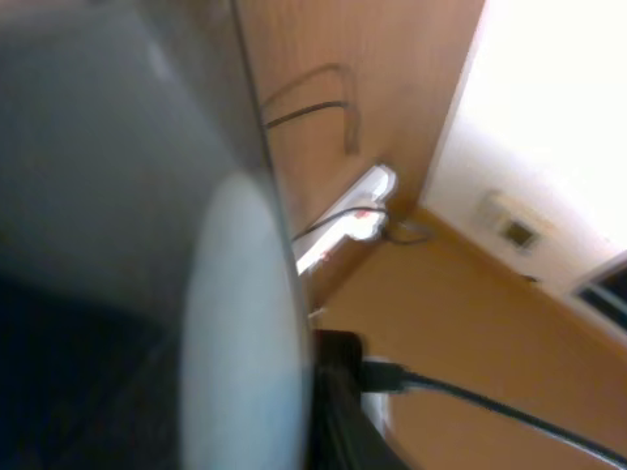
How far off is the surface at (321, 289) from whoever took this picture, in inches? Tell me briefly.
Maybe 34.2 inches.
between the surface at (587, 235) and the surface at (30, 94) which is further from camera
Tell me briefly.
The surface at (587, 235) sits farther back.
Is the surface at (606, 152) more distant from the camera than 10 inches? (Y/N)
Y
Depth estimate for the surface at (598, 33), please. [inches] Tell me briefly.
It's 19.2 inches away.
